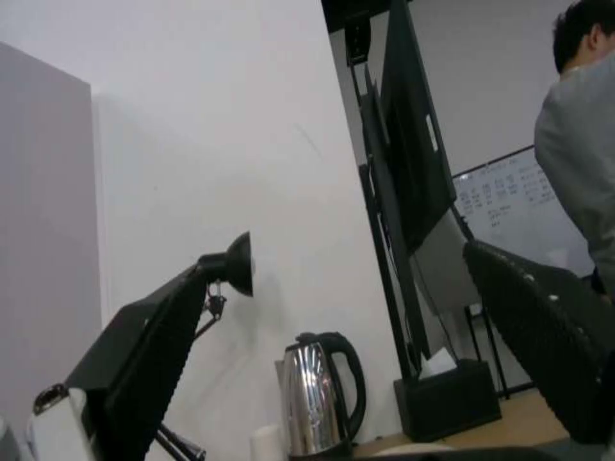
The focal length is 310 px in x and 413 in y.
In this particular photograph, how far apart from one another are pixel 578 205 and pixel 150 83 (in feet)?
5.275

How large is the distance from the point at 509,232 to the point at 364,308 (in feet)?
7.773

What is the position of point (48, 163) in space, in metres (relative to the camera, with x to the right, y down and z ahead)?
(-0.777, -0.156, 0.925)

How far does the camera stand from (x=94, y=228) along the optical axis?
3.364 ft

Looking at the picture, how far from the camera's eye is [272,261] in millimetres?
920

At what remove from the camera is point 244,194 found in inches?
38.29

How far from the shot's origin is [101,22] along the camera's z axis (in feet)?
3.860

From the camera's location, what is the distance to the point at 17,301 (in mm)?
771

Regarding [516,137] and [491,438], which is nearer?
[491,438]

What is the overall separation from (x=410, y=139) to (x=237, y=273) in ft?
2.026

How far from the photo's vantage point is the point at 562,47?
1279 millimetres

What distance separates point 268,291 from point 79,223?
631 millimetres

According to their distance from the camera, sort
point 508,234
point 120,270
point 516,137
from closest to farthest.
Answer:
point 120,270, point 508,234, point 516,137

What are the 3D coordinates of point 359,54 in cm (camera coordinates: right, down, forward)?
(25.7, -65.4, 151.7)

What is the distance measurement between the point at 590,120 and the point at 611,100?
0.064 meters

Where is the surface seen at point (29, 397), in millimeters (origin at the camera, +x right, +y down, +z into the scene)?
(-674, 301, 747)

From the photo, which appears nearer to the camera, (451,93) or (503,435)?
(503,435)

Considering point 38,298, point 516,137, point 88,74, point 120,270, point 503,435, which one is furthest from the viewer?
point 516,137

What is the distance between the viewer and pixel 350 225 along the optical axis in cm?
89.7

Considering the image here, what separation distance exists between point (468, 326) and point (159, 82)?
2.688 m

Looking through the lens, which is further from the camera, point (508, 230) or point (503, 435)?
point (508, 230)

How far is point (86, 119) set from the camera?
1077 mm

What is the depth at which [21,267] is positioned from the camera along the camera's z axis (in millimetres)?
796
